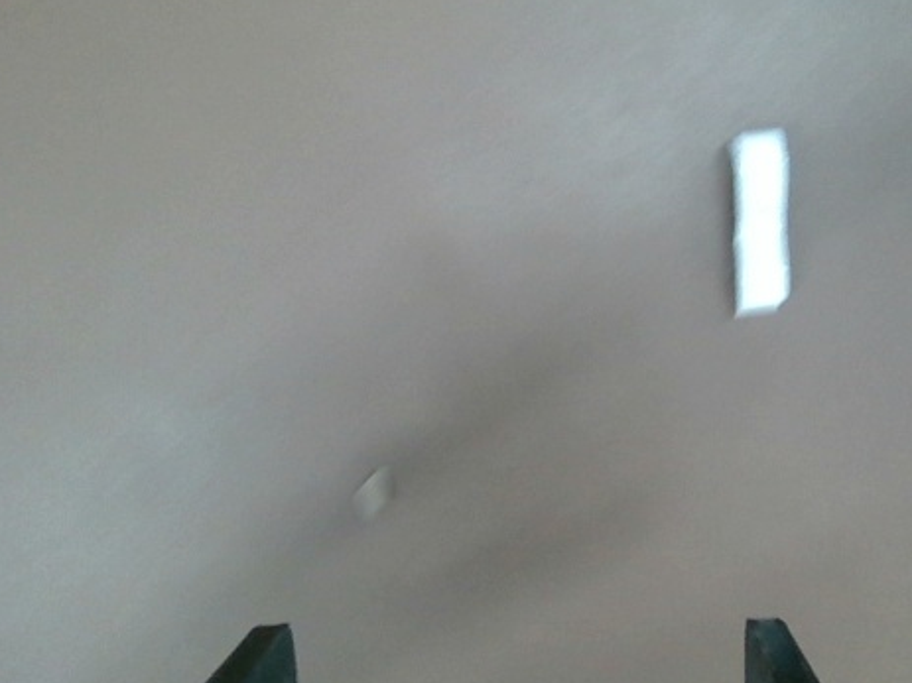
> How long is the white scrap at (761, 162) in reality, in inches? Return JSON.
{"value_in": 3.1}
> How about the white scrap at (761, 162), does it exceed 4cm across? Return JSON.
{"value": false}
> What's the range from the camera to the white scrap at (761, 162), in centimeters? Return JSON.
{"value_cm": 32.3}
